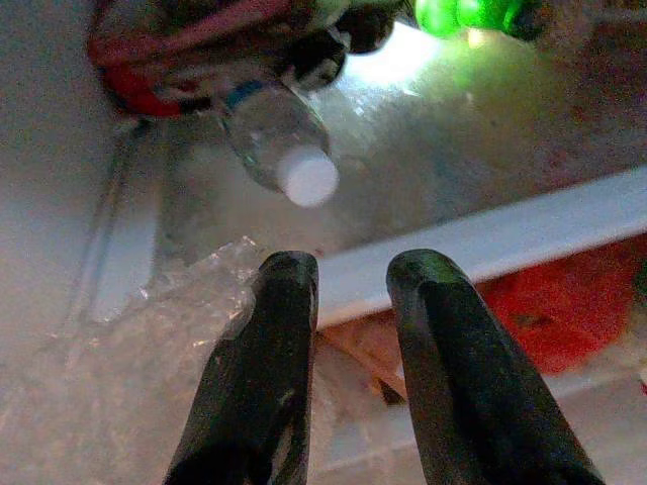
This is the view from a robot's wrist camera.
Q: Range to the spot at pixel (x=583, y=297)?
A: Roughly 0.285 meters.
Q: Is the spot at pixel (x=418, y=32) out past 0.83 meters from the camera? Reply YES or NO.
A: NO.
Q: is the spot at pixel (x=556, y=431) nearer to camera compared to the spot at pixel (x=135, y=189)
Reply YES or NO.
A: YES.
Q: In this picture, how far from the camera is the spot at pixel (x=152, y=202)?
A: Roughly 0.237 meters.
Q: The spot at pixel (x=48, y=263) closer than the spot at pixel (x=489, y=393)? Reply YES or NO.
A: NO.
Q: Please determine how far apart the spot at pixel (x=418, y=32) and the spot at pixel (x=48, y=263) are.
A: Roughly 0.353 meters.
